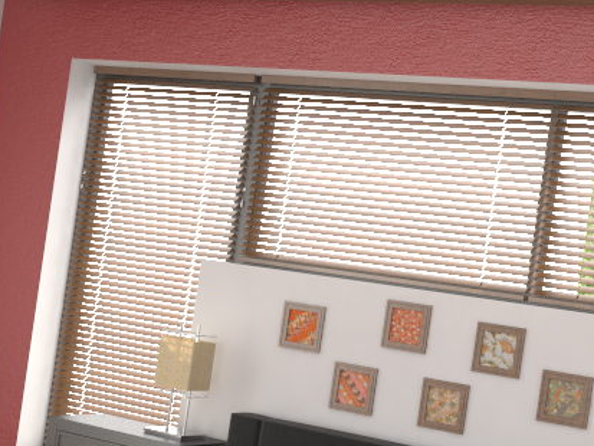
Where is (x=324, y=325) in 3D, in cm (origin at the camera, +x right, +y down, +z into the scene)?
(12, 44, 544)

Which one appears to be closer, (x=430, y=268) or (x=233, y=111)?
(x=430, y=268)

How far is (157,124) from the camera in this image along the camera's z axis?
20.8ft

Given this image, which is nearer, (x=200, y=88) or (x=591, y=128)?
(x=591, y=128)

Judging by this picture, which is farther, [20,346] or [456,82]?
[20,346]

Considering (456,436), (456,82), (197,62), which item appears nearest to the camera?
(456,436)

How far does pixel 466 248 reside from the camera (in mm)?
5474

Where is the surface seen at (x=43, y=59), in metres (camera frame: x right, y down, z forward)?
(-1.28, -0.82, 6.48)

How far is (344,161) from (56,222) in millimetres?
1572

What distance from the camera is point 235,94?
242 inches

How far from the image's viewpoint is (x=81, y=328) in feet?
21.0

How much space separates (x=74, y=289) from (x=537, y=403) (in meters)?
2.60

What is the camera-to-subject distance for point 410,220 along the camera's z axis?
18.3ft

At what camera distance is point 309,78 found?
591 centimetres

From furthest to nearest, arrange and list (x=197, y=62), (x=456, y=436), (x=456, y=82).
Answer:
(x=197, y=62) → (x=456, y=82) → (x=456, y=436)

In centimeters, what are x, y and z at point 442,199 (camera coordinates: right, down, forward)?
(63, -10, 554)

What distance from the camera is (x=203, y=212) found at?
20.1ft

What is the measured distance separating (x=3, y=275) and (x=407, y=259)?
85.3 inches

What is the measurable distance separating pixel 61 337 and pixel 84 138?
1021 millimetres

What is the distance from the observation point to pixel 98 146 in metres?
6.54

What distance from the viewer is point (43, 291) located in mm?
6382

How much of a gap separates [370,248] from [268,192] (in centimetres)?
65

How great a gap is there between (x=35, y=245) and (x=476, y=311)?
2.41 metres
